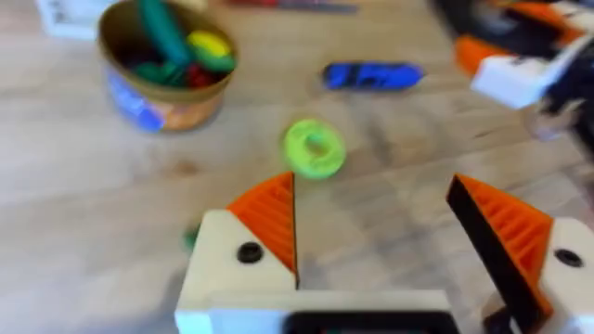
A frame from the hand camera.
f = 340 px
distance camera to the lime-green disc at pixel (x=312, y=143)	484 mm
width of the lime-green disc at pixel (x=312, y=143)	90 mm
